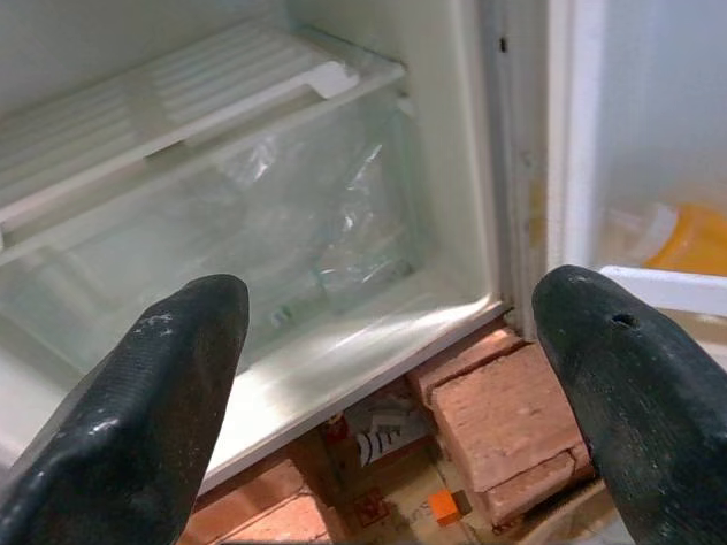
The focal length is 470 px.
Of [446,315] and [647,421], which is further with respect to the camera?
[446,315]

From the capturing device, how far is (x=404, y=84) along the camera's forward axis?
0.40m

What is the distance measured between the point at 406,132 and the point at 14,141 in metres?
0.35

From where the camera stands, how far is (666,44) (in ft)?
0.78

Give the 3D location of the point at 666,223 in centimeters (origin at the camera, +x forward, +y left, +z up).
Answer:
(28.9, -18.9, 3.0)

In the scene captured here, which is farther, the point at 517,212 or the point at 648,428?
the point at 517,212

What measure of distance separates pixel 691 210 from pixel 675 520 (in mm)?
290

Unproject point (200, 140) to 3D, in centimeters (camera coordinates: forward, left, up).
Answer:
(35.2, 12.3, 9.9)

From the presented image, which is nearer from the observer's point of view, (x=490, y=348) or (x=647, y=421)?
(x=647, y=421)

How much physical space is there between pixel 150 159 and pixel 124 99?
129 millimetres

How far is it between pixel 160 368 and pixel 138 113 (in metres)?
0.40

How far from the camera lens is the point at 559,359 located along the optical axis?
0.296 ft

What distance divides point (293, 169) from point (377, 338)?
19.2cm

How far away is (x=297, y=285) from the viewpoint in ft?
1.56

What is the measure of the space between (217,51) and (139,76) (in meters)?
0.08

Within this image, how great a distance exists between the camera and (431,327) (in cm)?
47.9

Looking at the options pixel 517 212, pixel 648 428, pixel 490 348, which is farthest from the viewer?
pixel 490 348

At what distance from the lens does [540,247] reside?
36.2cm

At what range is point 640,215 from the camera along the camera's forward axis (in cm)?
29.1

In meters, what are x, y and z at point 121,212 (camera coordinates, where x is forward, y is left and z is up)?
(0.352, 0.182, 0.045)

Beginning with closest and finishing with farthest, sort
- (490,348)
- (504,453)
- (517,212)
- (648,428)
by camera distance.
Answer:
(648,428) → (517,212) → (504,453) → (490,348)

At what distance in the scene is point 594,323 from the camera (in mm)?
76

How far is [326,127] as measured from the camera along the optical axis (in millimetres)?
388
